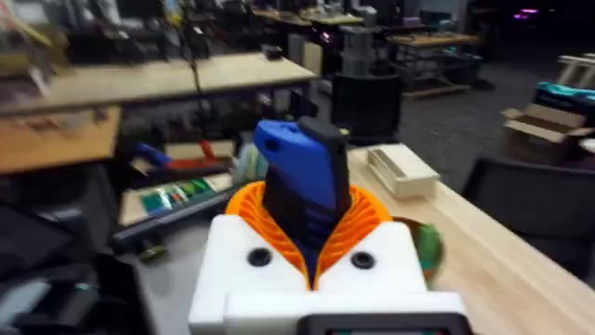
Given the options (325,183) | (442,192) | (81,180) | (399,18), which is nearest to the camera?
(325,183)

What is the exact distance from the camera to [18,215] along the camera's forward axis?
30.45 inches

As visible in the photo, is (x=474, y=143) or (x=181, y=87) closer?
(x=181, y=87)

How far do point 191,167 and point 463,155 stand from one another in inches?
97.91

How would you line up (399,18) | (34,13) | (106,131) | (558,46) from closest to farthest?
(106,131)
(34,13)
(399,18)
(558,46)

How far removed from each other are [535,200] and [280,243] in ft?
3.85

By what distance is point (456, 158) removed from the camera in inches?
110.25

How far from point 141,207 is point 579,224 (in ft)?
4.18

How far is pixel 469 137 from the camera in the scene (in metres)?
3.19

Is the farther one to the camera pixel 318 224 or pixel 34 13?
pixel 34 13

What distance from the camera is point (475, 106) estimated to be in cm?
395.8

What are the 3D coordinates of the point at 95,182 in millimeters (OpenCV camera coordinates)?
(-858, 85, 1415)

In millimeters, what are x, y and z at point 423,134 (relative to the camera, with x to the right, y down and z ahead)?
(1160, -266, 3232)

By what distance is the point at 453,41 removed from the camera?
4210mm

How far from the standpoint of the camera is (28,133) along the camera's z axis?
1538 millimetres

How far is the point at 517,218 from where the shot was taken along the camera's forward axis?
1.09m

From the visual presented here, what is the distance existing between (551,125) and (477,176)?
2.31 metres

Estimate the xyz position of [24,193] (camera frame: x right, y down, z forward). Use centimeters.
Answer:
(-109.2, 12.1, 133.9)

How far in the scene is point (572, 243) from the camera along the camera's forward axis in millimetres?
1113

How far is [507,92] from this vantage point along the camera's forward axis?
14.550 ft

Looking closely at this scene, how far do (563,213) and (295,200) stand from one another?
3.977ft

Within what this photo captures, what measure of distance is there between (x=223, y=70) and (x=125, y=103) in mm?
682

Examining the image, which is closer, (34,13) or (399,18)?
(34,13)
